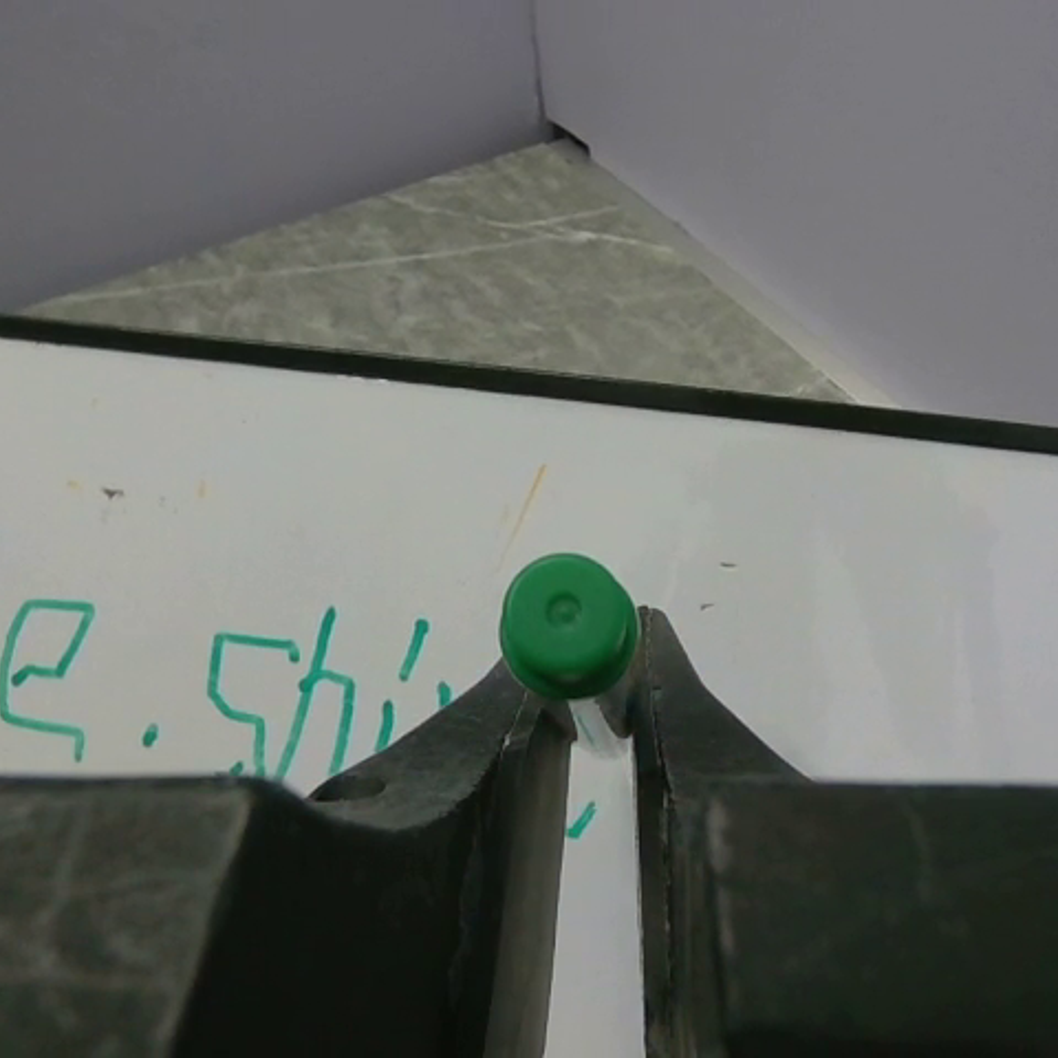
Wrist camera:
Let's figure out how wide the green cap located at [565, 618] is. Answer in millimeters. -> Close to 15 mm.
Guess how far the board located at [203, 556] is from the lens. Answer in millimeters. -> Somewhere near 213 mm.
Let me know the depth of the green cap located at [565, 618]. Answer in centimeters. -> About 9.5 cm from the camera.
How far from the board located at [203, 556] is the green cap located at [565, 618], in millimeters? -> It comes to 154 mm.
